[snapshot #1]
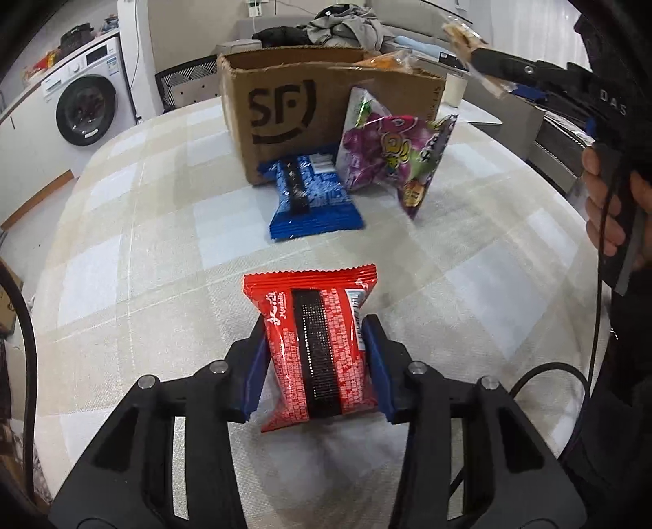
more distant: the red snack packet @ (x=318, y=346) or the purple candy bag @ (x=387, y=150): purple candy bag
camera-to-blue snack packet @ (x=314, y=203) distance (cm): 22
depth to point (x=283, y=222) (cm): 22
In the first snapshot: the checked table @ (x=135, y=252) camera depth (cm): 21
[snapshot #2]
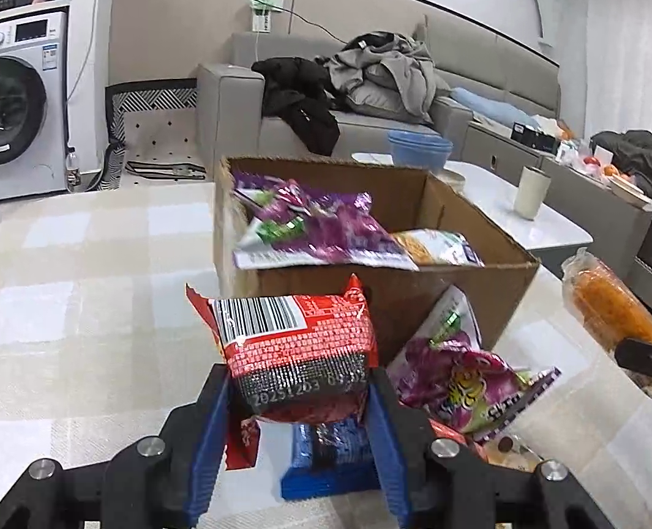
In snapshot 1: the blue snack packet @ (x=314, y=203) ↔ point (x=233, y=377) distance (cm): 17
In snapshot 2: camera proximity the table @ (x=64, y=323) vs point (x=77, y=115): table @ (x=64, y=323)
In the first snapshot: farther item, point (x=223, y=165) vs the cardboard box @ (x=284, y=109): point (x=223, y=165)
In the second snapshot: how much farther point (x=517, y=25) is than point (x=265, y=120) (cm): 117
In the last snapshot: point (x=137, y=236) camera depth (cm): 46
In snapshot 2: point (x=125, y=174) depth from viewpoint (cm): 206
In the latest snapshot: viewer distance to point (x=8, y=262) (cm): 36
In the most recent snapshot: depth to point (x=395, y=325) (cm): 27
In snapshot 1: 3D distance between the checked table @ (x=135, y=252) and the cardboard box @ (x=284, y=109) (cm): 20
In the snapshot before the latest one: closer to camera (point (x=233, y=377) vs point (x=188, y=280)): point (x=233, y=377)
